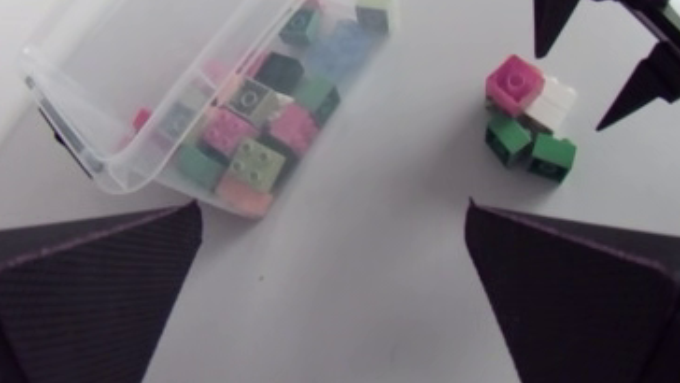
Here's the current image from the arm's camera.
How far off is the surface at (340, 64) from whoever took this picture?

322 mm.

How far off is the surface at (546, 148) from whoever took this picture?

274 mm.

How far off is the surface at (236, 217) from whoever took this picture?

351 mm.

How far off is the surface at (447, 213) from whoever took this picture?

311 mm.

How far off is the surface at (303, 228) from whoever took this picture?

334 mm.

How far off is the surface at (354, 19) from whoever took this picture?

297 mm.

